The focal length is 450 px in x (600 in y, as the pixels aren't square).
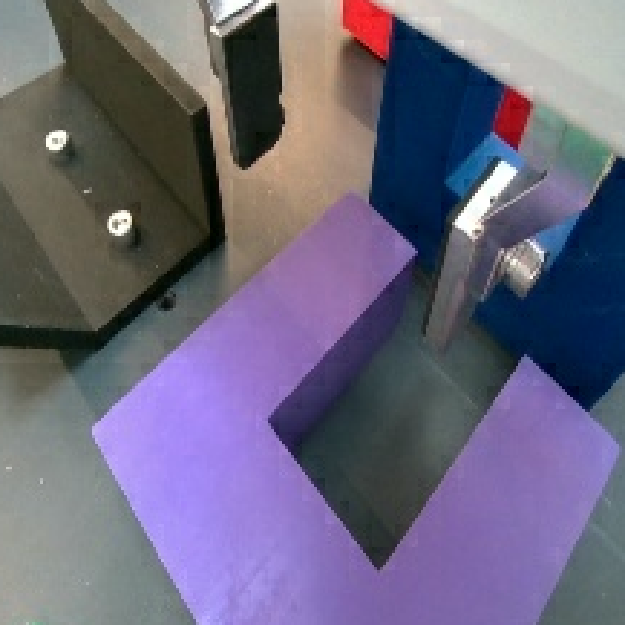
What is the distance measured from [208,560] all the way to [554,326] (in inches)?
4.59

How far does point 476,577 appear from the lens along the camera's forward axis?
0.103 m

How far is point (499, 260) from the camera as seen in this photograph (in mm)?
122

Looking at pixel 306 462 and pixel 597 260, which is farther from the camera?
pixel 306 462

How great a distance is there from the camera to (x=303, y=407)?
136mm

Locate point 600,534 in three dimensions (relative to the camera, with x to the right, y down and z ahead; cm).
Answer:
(8.9, 5.2, 13.7)

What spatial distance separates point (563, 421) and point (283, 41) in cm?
20.5

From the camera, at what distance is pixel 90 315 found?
0.159 meters

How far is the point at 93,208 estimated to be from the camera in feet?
0.596

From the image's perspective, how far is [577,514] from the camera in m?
0.110

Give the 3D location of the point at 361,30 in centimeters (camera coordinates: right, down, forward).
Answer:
(2.6, -11.4, 24.1)

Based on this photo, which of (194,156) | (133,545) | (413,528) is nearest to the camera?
(413,528)

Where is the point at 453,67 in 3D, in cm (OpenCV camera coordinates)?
(4.1, -5.4, 13.1)

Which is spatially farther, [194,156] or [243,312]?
[194,156]

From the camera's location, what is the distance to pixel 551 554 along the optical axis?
105 millimetres

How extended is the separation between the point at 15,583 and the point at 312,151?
16.5cm

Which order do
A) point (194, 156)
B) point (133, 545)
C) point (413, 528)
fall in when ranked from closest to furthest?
point (413, 528) < point (133, 545) < point (194, 156)

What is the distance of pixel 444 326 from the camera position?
0.134 meters

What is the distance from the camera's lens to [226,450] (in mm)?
115

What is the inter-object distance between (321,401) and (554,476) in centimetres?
6.8

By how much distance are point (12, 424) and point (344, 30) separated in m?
0.219
